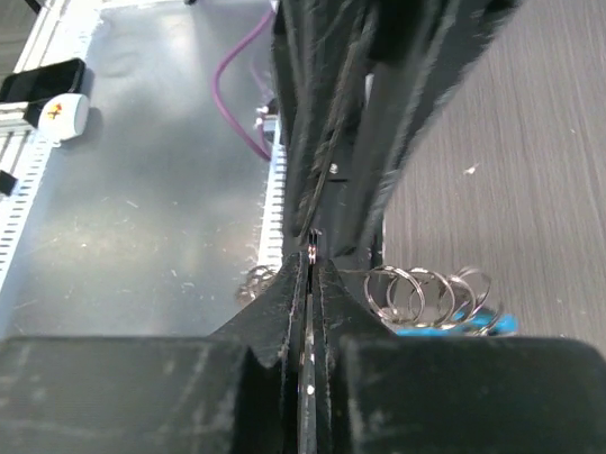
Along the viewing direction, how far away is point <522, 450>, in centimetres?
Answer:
around 2.9cm
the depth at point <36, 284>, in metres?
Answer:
around 0.554m
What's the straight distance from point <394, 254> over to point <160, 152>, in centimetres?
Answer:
around 34.1cm
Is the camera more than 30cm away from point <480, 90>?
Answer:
yes
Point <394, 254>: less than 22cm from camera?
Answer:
no
